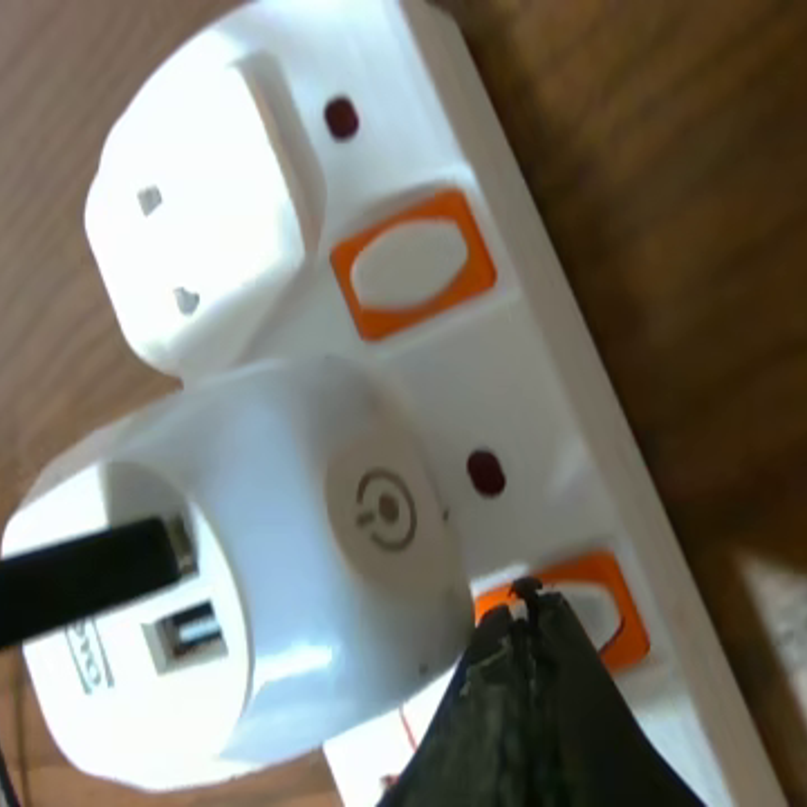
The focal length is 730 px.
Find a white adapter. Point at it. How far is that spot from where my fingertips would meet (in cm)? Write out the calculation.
Where the fingertips would meet: pixel (498, 667), depth ≈ 9.5 cm
White adapter: pixel (200, 684), depth ≈ 8.5 cm
Forward = object depth − fingertip depth = 8.5 − 9.5 = -1.0 cm
Right of the fingertips ≈ -3.5 cm
Down from the fingertips ≈ -0.1 cm
Distance = √(forward² + right² + down²) = √((-1.0)² + (-3.5)² + (-0.1)²) = 3.6 cm
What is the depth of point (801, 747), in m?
0.112
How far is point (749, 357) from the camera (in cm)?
10.8
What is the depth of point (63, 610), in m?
0.071
